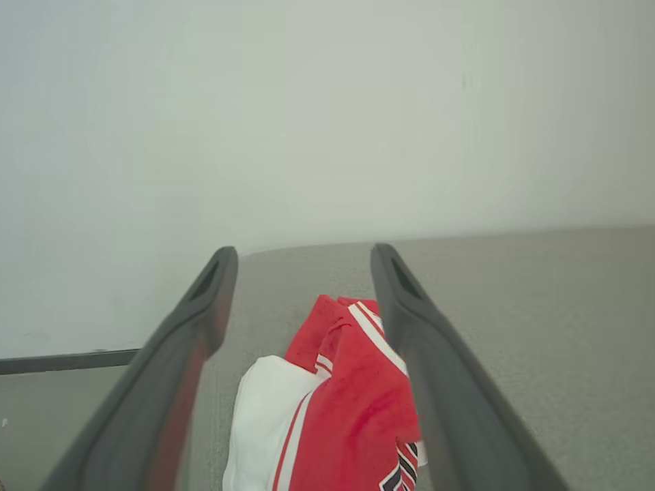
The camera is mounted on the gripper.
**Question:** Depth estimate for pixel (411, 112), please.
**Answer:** 49.0 cm

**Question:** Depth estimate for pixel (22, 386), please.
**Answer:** 59.2 cm

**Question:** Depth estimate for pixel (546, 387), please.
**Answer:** 31.1 cm

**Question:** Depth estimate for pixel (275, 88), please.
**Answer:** 42.9 cm

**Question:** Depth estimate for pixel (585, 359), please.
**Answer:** 34.0 cm

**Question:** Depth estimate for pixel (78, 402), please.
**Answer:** 58.7 cm

